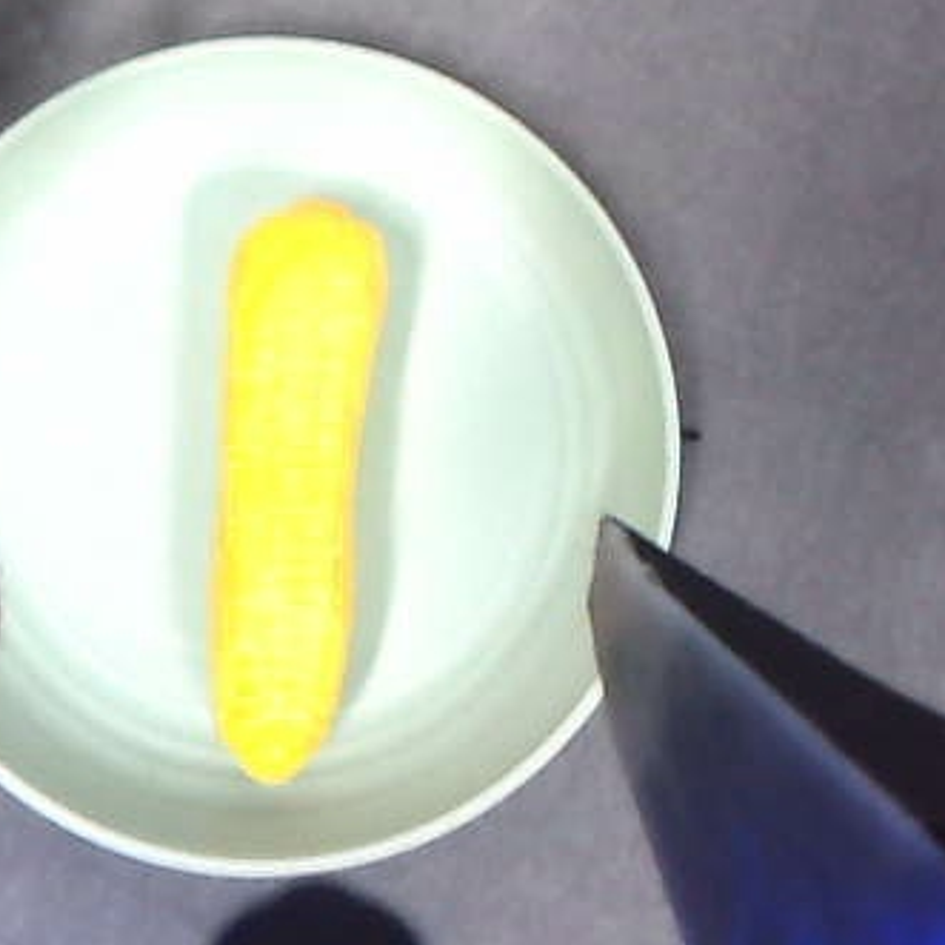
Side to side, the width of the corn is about 0.031 meters.
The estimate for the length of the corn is 0.135 meters.
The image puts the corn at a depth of 0.305 meters.
